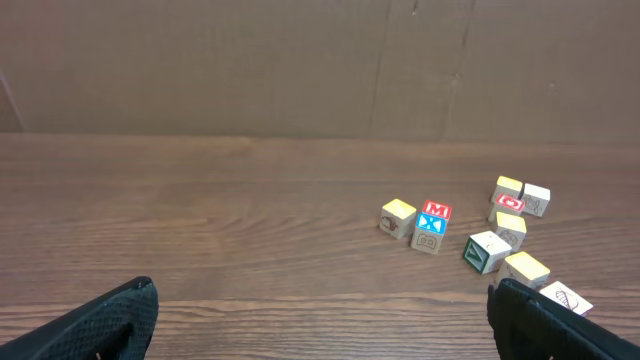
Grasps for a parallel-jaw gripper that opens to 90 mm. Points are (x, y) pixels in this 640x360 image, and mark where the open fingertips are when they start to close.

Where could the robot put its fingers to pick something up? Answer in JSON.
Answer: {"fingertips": [[416, 211], [443, 258]]}

